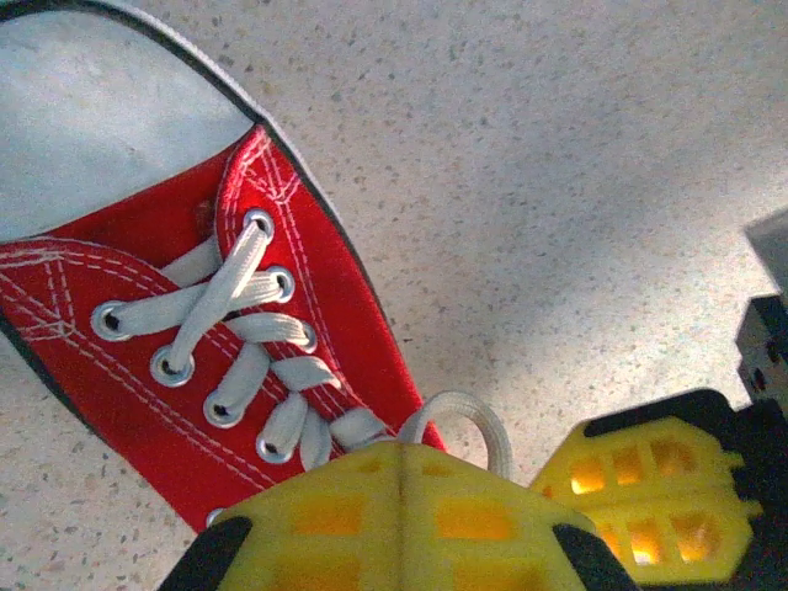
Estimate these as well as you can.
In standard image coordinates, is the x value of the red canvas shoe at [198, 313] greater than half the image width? no
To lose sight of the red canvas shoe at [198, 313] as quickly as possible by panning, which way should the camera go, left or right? right
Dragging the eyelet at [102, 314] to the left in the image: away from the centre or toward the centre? away from the centre
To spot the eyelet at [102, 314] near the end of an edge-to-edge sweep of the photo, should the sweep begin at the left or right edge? right
